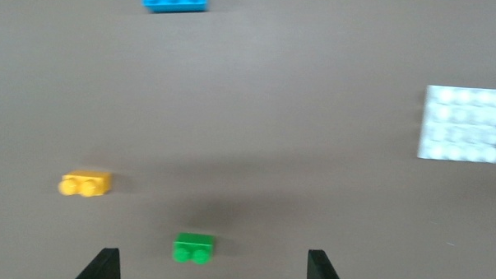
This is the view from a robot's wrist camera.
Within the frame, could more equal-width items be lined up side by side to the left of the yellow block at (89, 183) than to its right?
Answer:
no
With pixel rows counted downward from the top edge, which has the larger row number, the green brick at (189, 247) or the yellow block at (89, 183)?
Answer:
the green brick
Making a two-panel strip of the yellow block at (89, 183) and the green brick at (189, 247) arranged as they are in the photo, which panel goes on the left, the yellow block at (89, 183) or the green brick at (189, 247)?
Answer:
the yellow block
